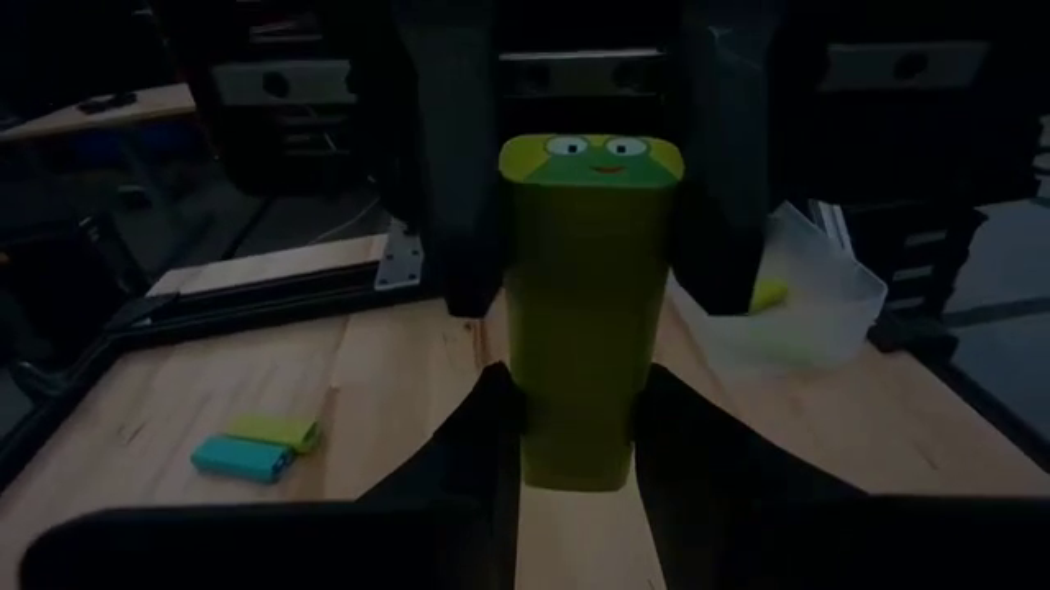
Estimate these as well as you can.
| gripper opening for the smooth rounded yellow-green bar (cm) | 2.3 |
| the smooth rounded yellow-green bar depth estimate (cm) | 6.9 |
